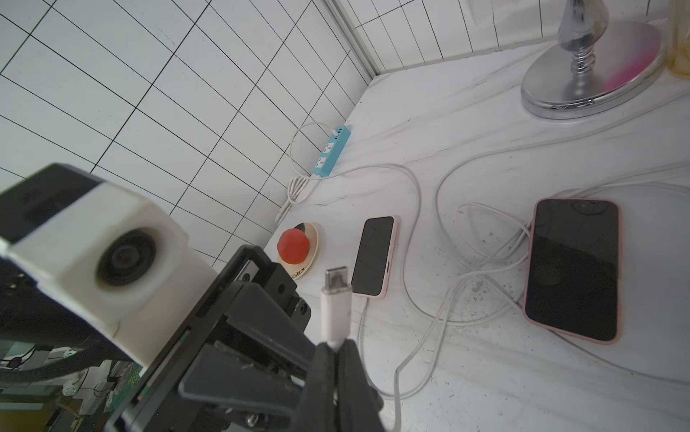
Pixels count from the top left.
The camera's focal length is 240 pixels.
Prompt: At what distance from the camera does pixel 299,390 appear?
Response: 107 mm

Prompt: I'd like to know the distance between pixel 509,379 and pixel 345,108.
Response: 778 mm

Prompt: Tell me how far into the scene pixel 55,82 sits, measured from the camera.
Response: 462 mm

